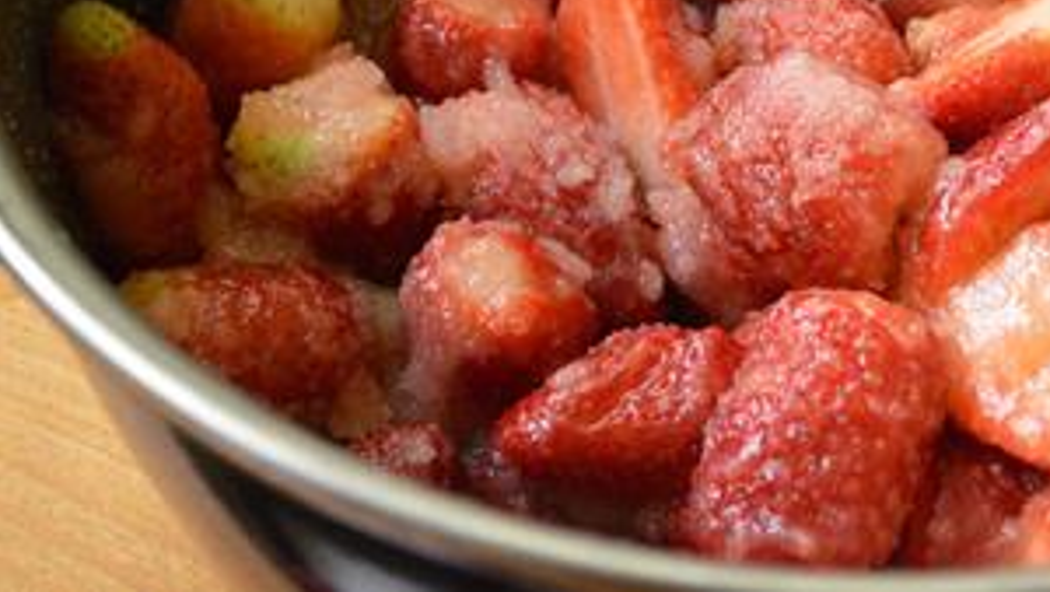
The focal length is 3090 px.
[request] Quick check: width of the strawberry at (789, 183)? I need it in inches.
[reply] 1.3 inches
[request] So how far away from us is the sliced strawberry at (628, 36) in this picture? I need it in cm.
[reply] 38.7 centimeters
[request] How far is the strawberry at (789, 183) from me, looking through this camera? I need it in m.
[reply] 0.361 meters
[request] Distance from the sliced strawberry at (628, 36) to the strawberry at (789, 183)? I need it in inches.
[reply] 1.5 inches
